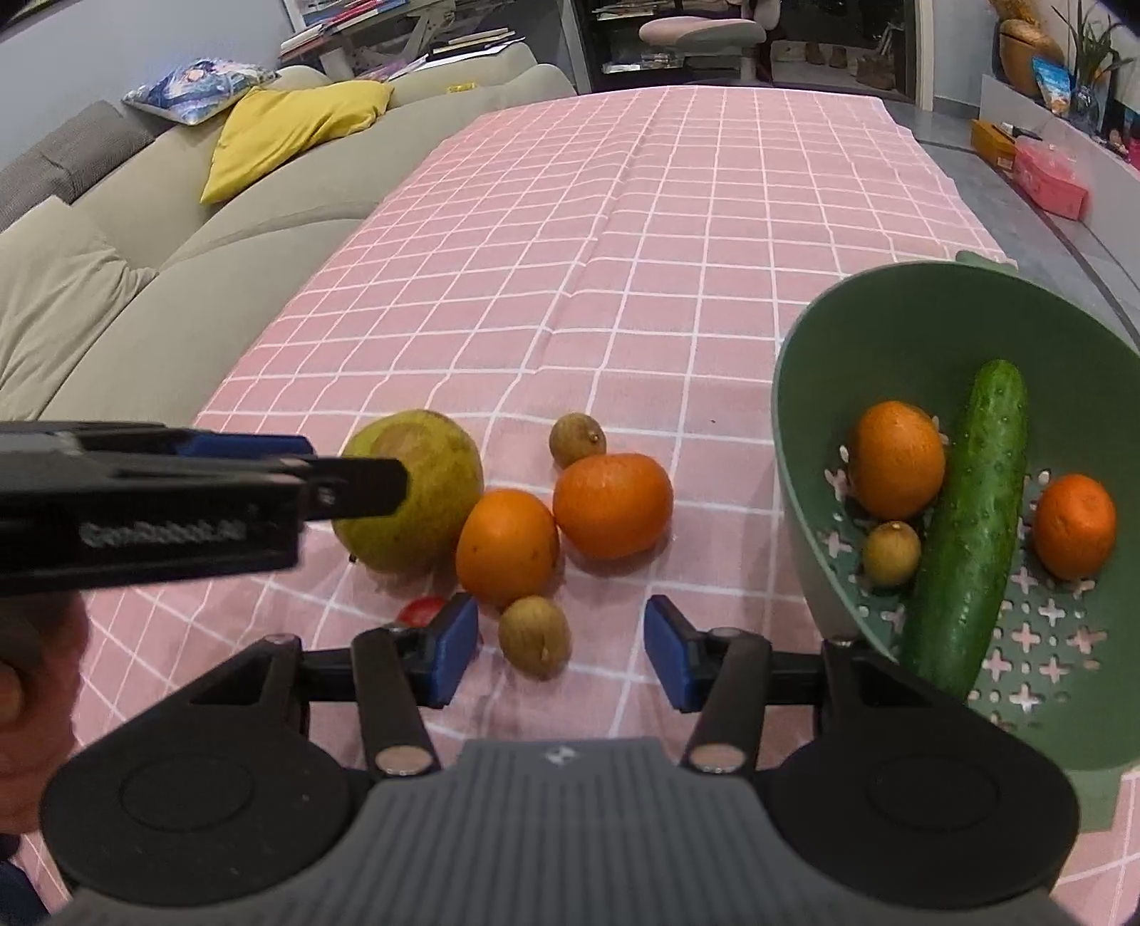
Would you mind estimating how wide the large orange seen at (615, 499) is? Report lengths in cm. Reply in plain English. roughly 4.4 centimeters
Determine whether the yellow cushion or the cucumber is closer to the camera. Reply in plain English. I'd say the cucumber.
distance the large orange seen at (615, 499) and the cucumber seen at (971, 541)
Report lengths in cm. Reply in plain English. approx 12.9 centimeters
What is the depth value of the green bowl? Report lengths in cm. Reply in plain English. Approximately 18.3 centimeters.
